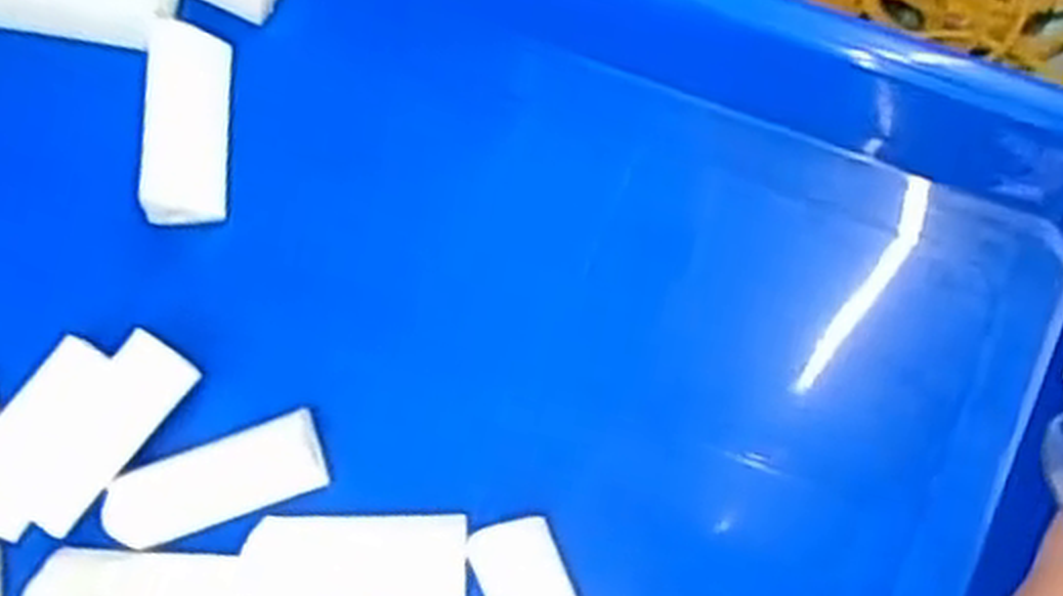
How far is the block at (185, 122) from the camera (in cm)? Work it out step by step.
Edges: (180, 20), (173, 227)
True size: about 4.9 cm
Size in the image = sqrt((180 - 173)^2 + (227 - 20)^2) = 207 px
Focal length: about 1270 px
Distance from the camera = focal length * true size / size in the image = 1270 * 4.9 / 207 = 30.1 cm
